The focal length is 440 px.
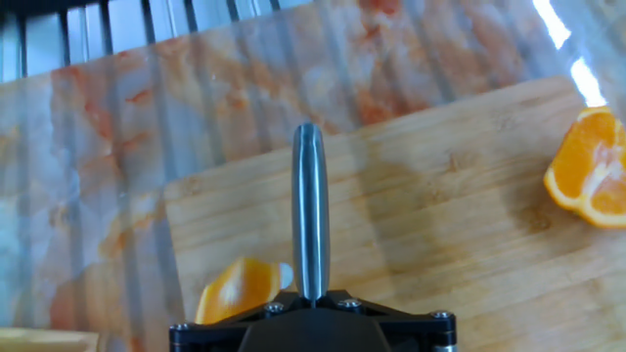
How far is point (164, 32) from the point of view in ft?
1.372

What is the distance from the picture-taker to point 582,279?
306 millimetres

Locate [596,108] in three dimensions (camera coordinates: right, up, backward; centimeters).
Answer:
(19.0, 5.1, -30.2)

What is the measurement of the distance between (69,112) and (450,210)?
332 millimetres

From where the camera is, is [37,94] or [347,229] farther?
[37,94]

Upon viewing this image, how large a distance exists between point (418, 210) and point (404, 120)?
3.00 inches

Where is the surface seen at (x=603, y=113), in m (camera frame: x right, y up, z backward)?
(0.194, 0.046, -0.299)

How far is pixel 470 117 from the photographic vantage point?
0.354 meters

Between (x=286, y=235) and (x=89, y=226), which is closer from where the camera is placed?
(x=286, y=235)

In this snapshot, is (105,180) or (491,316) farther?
(105,180)

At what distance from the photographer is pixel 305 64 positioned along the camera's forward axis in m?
0.396

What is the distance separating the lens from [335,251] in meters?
0.320

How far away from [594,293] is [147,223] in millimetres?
330

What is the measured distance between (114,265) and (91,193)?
0.216 feet

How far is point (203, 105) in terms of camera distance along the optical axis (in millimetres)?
387

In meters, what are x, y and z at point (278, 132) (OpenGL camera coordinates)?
(-0.033, 0.042, -0.374)

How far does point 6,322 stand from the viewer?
0.329m

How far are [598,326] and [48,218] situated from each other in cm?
41.3

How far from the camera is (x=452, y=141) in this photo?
0.347 m

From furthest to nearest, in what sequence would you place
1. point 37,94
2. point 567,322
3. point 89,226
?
point 37,94
point 89,226
point 567,322

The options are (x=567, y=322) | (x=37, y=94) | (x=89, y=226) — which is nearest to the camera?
(x=567, y=322)

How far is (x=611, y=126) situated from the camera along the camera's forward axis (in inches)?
11.68

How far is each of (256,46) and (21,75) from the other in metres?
0.220
